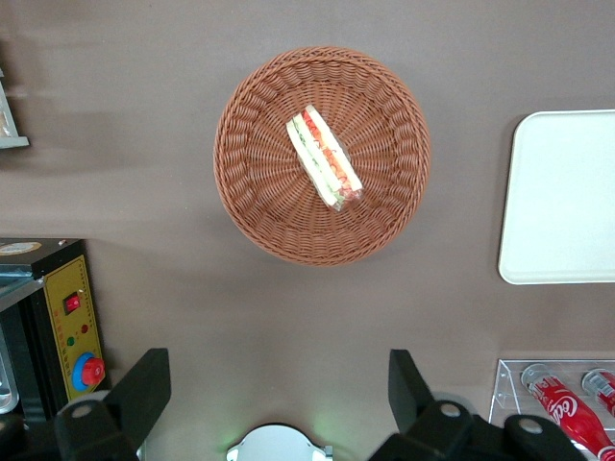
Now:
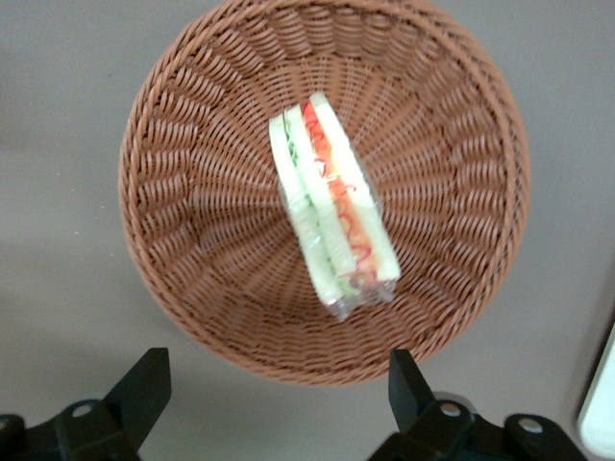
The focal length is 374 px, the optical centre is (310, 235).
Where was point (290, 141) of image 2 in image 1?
[299, 133]
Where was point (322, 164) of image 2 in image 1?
[318, 142]
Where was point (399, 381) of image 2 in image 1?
on the gripper
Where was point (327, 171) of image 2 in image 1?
[320, 145]
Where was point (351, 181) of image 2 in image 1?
[333, 147]
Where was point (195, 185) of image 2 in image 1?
[250, 167]
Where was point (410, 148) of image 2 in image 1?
[365, 124]
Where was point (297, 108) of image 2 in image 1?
[299, 114]
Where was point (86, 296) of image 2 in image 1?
[196, 243]
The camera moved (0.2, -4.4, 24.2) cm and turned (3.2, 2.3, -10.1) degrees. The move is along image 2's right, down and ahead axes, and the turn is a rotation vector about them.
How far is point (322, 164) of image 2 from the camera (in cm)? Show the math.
In image 1: (318, 142)
Lens distortion: small
Without the rotation = (318, 142) rotated by (-3.2, -2.3, 10.1) degrees = (317, 165)
Shift in x = 317 − 322 = -5 px, too small to triangulate
Depth by eye ≈ 23.2 cm
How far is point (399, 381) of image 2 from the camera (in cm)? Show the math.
In image 1: it moves with the camera, so can't triangulate
Depth by eye ≈ 12.9 cm
